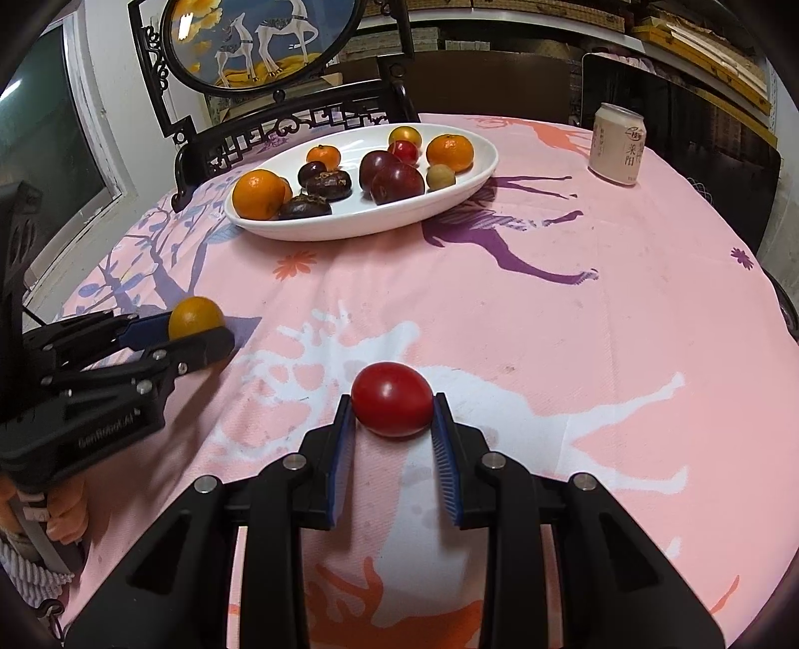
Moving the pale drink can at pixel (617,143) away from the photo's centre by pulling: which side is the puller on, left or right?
right
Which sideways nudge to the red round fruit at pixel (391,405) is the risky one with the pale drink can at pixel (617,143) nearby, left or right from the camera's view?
right
